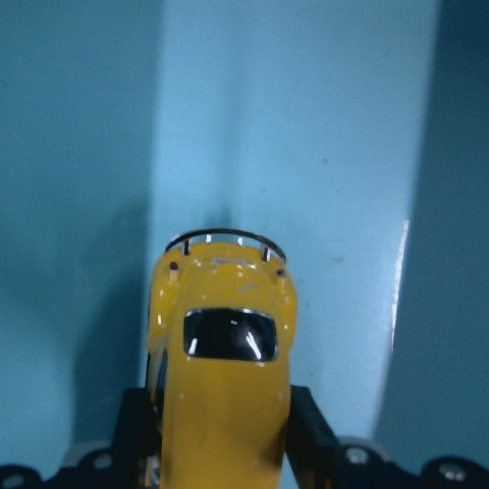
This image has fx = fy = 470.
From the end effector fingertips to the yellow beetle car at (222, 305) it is 4.9 centimeters.
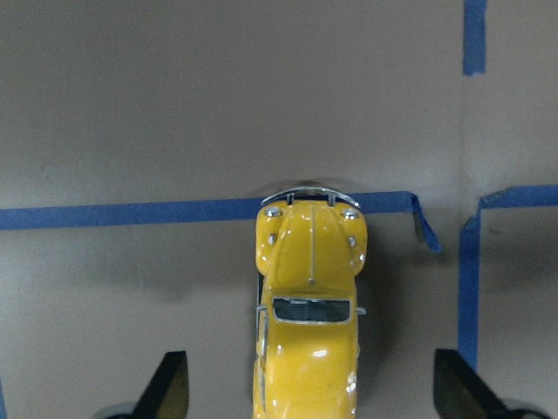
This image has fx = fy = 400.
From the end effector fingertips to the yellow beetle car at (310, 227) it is 5.1 centimeters.
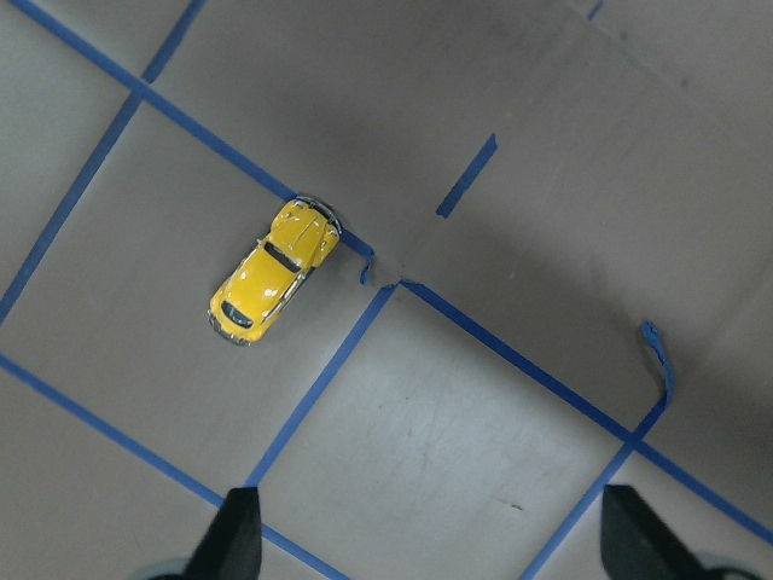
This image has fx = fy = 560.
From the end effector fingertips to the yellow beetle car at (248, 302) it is 27.5 centimeters.
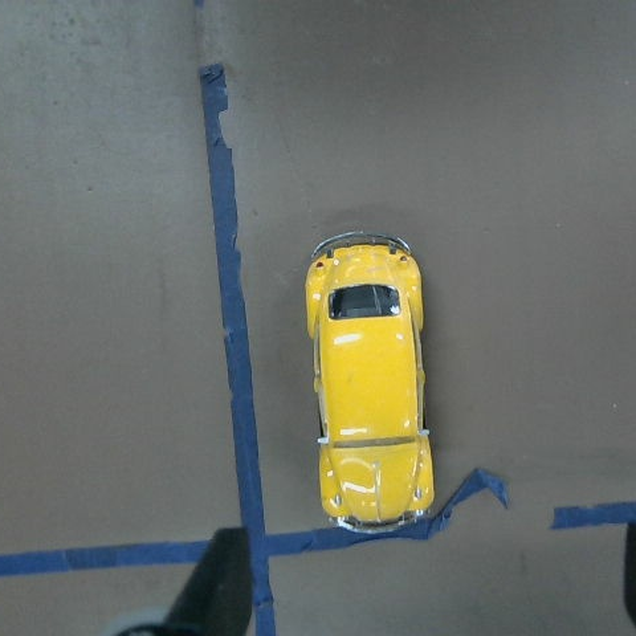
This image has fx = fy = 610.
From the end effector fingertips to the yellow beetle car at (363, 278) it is 11.1 centimeters.
